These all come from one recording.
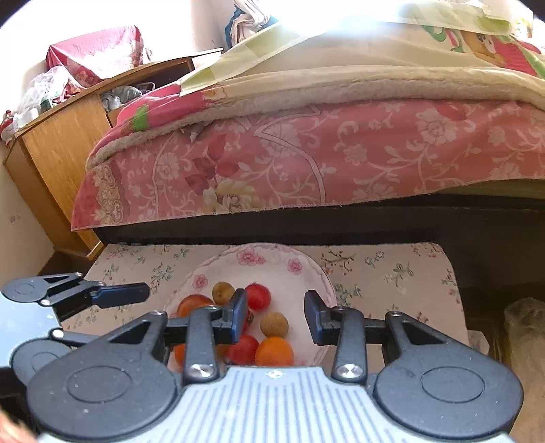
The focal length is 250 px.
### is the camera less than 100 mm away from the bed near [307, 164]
No.

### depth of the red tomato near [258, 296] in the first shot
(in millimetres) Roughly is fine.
Roughly 237 mm.

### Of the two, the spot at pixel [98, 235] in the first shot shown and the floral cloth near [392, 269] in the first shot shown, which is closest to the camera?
The floral cloth near [392, 269] in the first shot shown is in front.

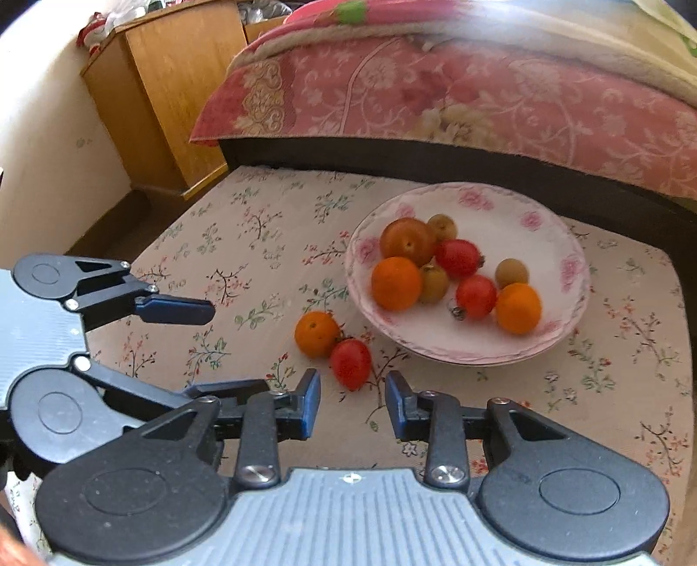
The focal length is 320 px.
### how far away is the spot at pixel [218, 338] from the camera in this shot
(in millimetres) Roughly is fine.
It's 252 mm away.

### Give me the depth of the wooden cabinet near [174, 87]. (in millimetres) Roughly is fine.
Approximately 582 mm.

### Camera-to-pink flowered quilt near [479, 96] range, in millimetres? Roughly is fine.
Depth: 242 mm.

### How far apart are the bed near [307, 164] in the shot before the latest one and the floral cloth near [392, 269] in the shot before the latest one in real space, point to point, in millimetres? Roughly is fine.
Just about 142 mm.

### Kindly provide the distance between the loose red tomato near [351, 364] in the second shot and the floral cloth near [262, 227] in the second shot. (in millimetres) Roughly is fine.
The distance is about 208 mm.

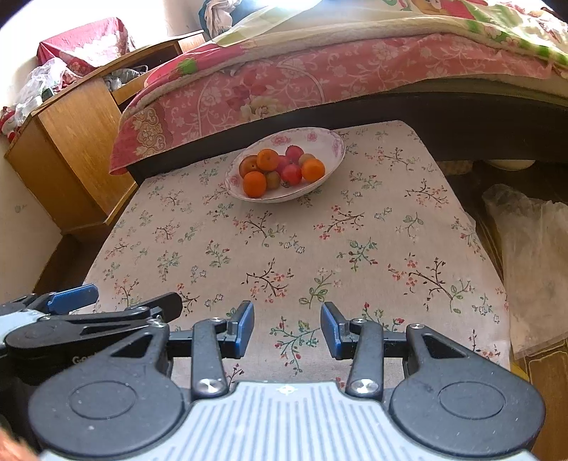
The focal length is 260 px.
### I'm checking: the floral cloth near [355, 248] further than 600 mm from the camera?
No.

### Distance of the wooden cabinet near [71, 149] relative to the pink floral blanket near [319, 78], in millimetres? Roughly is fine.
That's roughly 824 mm.

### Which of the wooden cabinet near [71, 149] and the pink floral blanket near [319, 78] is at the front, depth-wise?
I'd say the pink floral blanket.

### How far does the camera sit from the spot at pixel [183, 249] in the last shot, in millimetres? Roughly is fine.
353 mm or so.

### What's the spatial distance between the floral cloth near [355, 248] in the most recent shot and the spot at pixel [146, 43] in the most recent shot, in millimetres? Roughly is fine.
Best guess: 2070 mm.

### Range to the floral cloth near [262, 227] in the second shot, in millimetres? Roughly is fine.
Roughly 336 mm from the viewpoint.

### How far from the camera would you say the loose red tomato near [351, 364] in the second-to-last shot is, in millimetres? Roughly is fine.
About 195 mm from the camera.

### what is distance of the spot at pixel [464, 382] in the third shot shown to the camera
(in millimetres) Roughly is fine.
I'd say 49 mm.

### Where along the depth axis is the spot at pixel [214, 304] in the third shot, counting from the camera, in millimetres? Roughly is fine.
I'd say 278 mm.

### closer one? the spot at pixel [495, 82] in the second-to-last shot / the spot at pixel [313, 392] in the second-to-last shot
The spot at pixel [313, 392] in the second-to-last shot is closer to the camera.

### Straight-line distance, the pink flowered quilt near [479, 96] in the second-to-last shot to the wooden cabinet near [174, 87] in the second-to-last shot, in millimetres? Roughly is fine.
The distance is about 733 mm.

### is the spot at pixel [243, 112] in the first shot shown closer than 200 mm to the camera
No.

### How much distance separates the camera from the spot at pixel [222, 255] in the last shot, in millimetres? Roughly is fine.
Close to 323 mm.

